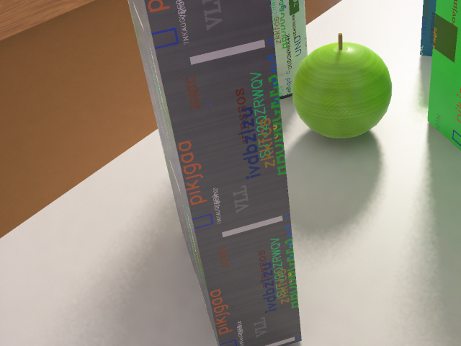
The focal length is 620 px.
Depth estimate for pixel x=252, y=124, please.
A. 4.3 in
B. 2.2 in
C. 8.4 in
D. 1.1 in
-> C
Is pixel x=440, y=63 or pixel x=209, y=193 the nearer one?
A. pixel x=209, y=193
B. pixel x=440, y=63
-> A
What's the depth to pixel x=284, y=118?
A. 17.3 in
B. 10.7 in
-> A
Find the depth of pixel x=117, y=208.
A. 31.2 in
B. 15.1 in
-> B
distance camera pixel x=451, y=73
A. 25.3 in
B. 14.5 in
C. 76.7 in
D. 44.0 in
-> B
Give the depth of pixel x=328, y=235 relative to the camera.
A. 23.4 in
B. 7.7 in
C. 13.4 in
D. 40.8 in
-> C
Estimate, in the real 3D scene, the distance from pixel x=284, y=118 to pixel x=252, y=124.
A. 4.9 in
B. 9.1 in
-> B
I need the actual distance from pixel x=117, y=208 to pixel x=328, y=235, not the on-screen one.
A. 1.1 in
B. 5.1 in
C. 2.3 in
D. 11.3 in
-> B
